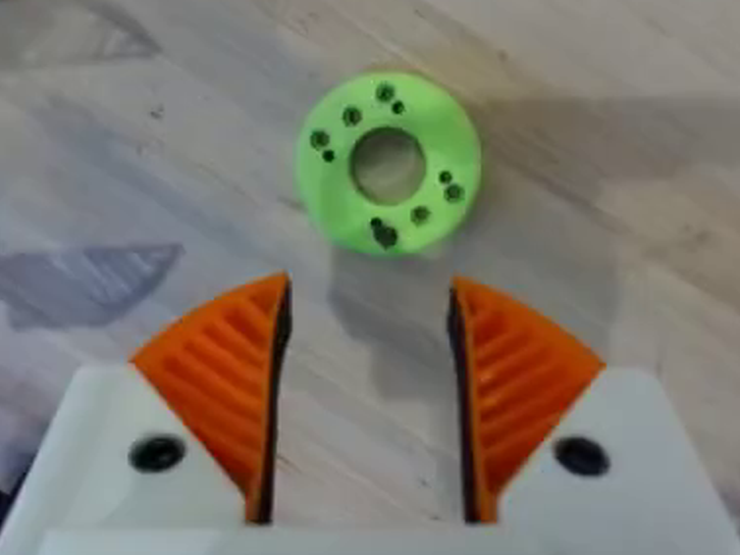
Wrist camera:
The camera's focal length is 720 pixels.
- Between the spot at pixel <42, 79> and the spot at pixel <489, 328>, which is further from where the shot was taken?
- the spot at pixel <42, 79>
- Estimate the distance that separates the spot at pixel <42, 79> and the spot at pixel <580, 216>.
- roughly 284 mm
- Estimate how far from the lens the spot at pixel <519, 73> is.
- roughly 346 mm
